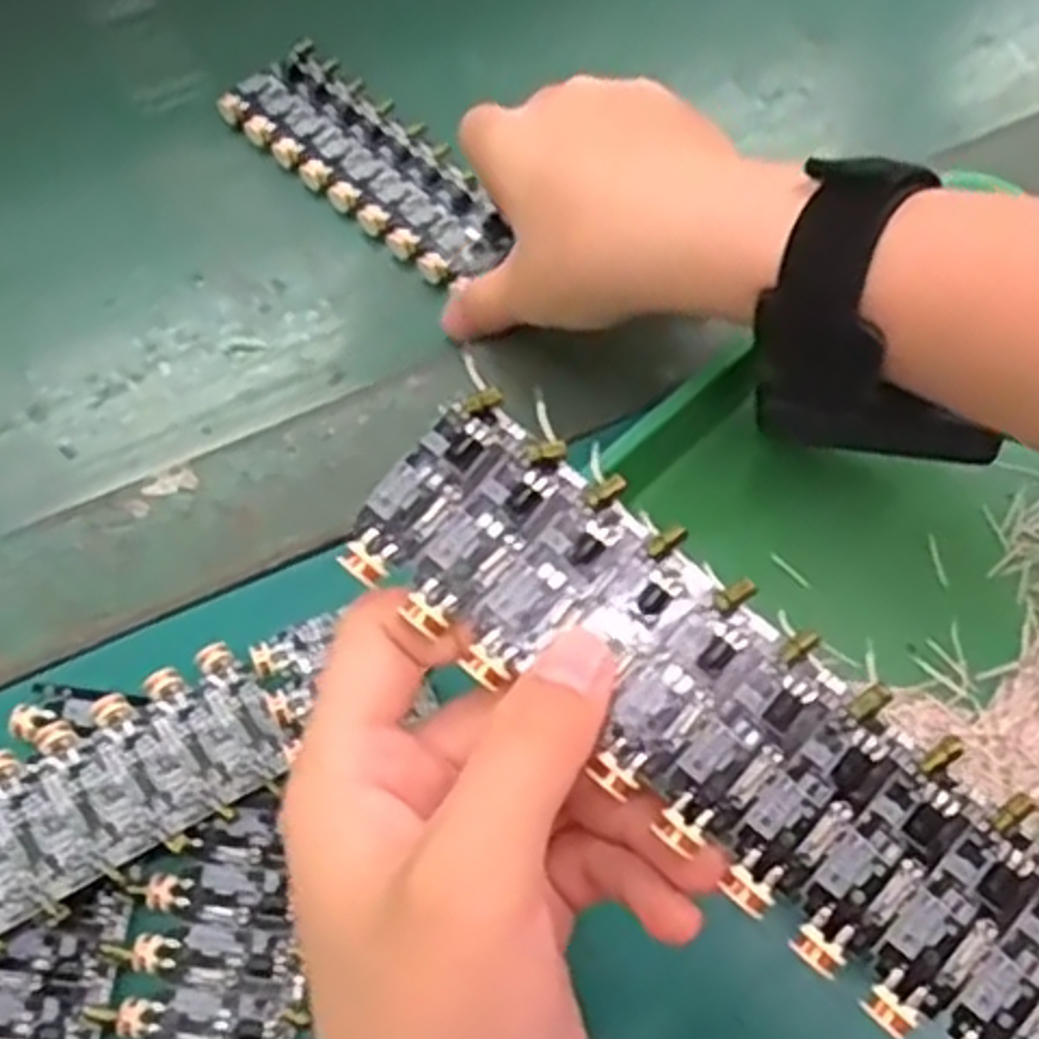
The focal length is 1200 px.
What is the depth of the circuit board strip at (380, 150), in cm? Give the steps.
Edges: (256, 72), (499, 263)
True size ≈ 11.5 cm
Size in the image = √((499 - 256)² + (263 - 72)²) = 309 px
Distance = focal length × true size / size in the image = 1200 × 11.5 / 309 = 44.7 cm
